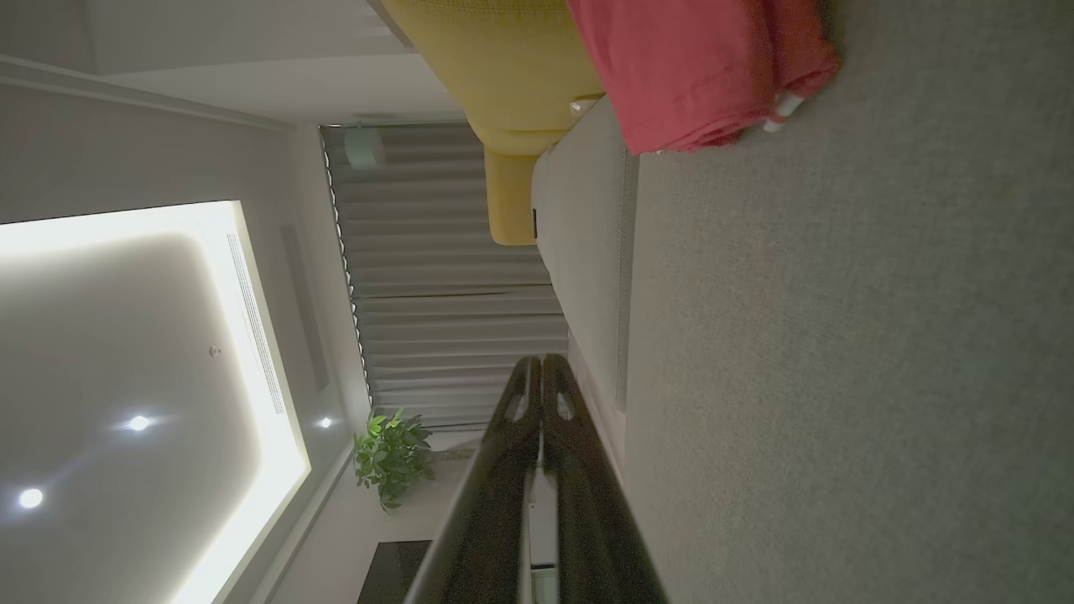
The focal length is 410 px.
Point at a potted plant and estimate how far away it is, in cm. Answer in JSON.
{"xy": [389, 447], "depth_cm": 352.9}
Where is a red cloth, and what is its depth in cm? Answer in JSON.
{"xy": [699, 59], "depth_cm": 15.9}
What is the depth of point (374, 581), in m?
2.663
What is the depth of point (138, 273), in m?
1.981
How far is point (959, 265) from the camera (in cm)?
10.5
